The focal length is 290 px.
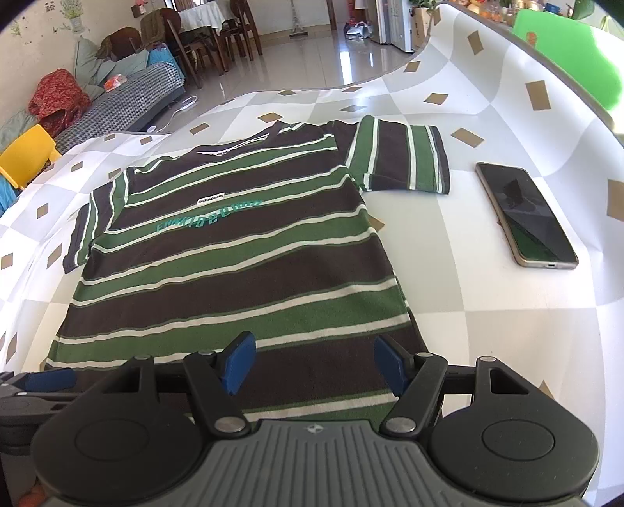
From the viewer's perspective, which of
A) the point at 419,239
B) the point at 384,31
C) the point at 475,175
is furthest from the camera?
the point at 384,31

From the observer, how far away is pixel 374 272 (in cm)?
22.8

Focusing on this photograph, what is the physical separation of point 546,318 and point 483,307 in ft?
0.207

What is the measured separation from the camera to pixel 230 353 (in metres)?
0.097

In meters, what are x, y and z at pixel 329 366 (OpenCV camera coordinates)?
(0.011, 0.065, 0.191)

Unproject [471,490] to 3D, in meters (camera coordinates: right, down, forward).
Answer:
(0.028, 0.039, 0.035)

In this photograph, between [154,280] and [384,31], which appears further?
[384,31]

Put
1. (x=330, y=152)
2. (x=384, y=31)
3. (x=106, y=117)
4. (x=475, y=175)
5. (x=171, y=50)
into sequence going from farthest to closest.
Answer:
(x=384, y=31)
(x=171, y=50)
(x=106, y=117)
(x=330, y=152)
(x=475, y=175)

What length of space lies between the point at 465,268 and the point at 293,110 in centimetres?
52.6

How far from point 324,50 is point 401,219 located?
9.475 feet

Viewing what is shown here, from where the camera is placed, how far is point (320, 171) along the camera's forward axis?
0.333 meters

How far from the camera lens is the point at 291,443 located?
0.166 ft

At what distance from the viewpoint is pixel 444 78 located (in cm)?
47.6

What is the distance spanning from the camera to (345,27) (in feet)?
8.480

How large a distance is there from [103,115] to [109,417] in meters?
1.639

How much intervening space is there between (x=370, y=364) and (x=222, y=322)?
0.121 meters

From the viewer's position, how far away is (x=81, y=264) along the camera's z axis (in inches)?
12.99

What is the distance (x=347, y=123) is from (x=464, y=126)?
19.2 cm

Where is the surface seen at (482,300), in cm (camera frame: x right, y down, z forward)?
(13.4, 2.4, 20.2)

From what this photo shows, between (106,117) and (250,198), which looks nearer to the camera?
(250,198)

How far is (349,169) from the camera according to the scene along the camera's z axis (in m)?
0.322

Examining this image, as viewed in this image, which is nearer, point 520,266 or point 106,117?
point 520,266

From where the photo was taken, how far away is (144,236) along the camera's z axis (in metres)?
0.323
